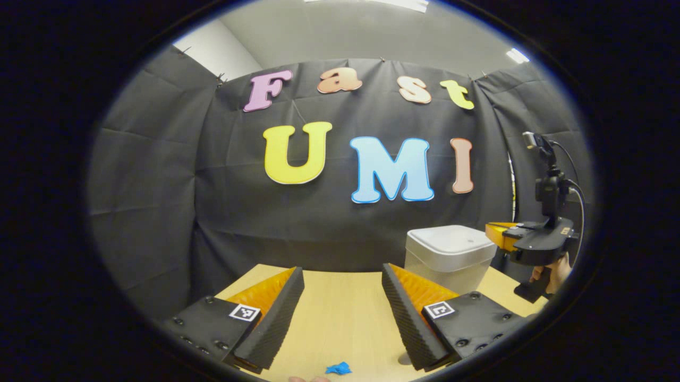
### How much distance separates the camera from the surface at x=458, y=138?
Roughly 54.2 cm.

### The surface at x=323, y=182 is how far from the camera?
The surface at x=323, y=182 sits about 57.9 cm away.

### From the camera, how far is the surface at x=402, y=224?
Looks like 57.2 cm.

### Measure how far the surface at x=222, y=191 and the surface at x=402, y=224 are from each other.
Somewhere around 72.9 cm.

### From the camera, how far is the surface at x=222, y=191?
I'd say 60.0 cm.

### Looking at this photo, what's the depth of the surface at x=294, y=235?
I'd say 58.8 cm.

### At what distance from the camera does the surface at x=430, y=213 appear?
Around 56.4 cm.

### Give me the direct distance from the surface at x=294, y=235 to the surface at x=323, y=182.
It comes to 24.4 cm.

